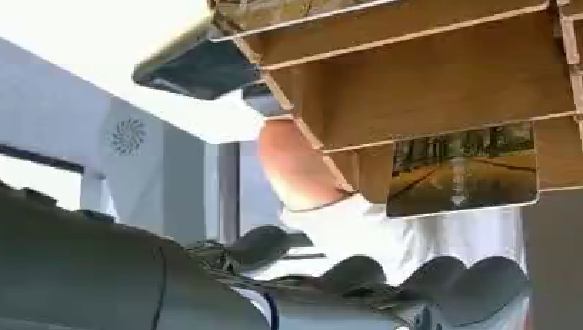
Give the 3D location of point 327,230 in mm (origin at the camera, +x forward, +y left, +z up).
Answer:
(628, -38, -65)

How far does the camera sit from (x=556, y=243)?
351 mm

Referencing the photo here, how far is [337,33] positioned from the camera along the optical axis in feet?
0.66

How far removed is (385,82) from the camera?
24.5cm

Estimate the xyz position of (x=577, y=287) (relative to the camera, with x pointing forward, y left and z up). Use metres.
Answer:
(0.338, -0.161, -0.069)

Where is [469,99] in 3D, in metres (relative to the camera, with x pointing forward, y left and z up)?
(0.226, -0.067, 0.025)

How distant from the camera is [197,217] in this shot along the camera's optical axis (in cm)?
158.0

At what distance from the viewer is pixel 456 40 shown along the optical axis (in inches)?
9.20

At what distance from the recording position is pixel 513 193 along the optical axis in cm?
20.0

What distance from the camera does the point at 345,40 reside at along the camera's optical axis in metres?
0.20

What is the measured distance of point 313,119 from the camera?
246 millimetres

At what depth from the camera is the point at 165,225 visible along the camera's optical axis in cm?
147.3
